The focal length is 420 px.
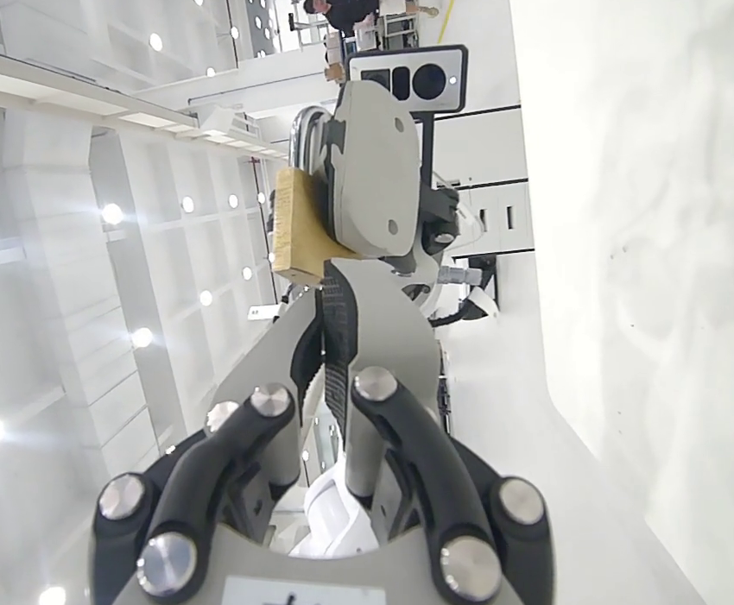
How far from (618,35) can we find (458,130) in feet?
4.887

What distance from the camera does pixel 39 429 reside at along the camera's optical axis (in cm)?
402.8

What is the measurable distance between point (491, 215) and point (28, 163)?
4.321 metres

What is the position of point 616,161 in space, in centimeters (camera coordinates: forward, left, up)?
(34.8, -20.3, 11.5)

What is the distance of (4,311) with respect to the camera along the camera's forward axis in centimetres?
364.8

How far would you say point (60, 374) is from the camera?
13.590ft

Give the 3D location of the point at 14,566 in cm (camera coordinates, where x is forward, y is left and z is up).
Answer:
(373.6, 364.9, -281.0)

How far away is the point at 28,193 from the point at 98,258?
1025 mm

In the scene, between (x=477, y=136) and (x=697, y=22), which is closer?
(x=697, y=22)

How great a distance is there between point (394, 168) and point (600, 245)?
318 mm

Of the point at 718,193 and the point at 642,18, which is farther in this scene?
the point at 642,18

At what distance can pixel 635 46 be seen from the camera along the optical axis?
0.292 meters

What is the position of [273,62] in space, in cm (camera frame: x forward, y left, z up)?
(469.1, 107.2, 292.0)

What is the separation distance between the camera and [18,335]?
3787mm

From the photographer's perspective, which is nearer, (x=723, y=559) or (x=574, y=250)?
(x=723, y=559)

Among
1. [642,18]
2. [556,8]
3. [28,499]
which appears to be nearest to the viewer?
[642,18]

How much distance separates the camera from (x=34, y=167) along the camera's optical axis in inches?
140.77

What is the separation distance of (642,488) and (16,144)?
5.027 m

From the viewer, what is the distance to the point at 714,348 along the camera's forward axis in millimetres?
277

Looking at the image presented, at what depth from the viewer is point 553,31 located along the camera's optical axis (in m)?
0.404

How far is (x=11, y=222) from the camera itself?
11.925 ft

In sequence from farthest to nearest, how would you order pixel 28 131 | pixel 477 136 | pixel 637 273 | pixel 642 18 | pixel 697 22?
pixel 28 131 → pixel 477 136 → pixel 637 273 → pixel 642 18 → pixel 697 22

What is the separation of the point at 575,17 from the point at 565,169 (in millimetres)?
141
